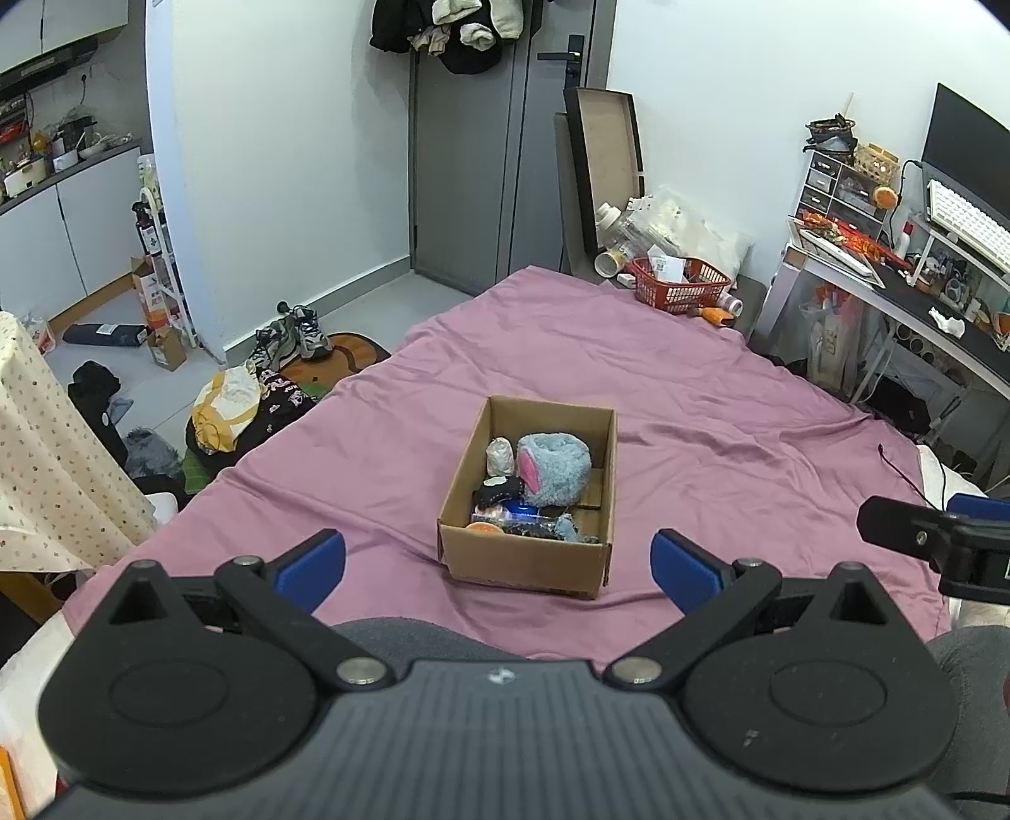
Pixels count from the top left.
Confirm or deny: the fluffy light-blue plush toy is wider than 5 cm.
yes

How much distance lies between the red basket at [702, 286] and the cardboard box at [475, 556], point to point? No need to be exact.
approx. 74 cm

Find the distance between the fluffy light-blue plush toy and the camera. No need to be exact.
approx. 49 cm

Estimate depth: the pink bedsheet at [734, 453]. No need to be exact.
approx. 59 cm

